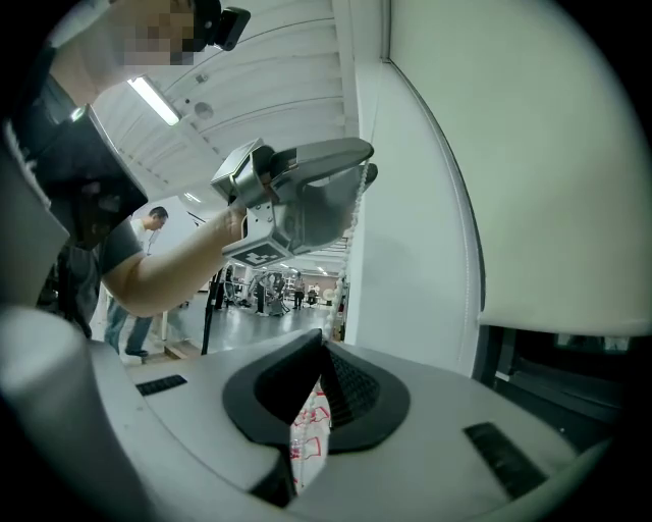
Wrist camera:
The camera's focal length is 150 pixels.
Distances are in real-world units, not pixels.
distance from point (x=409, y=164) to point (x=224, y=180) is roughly 36.6 centimeters
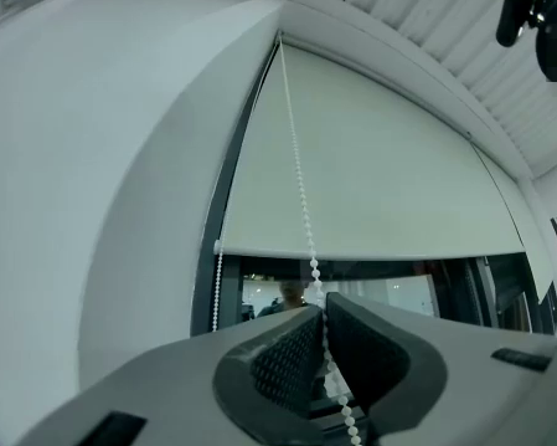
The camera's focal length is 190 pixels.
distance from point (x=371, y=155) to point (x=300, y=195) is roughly 28.6 centimeters
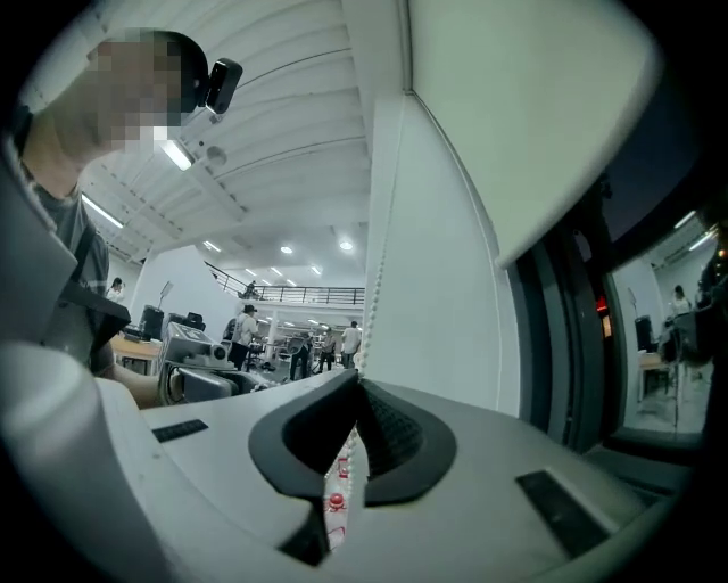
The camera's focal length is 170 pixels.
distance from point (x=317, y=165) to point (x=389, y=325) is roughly 172.2 centimeters
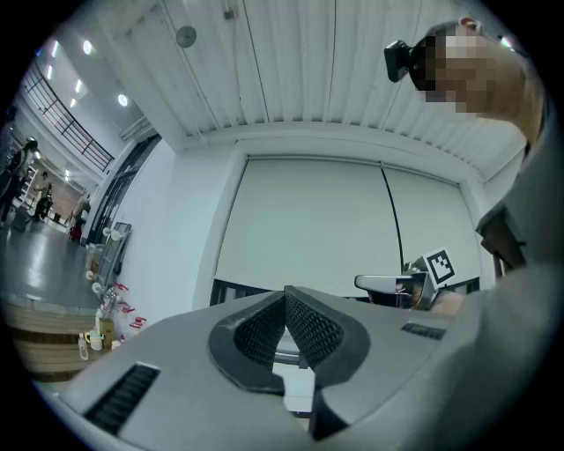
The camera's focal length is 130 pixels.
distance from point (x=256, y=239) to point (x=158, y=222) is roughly 110.3 centimeters
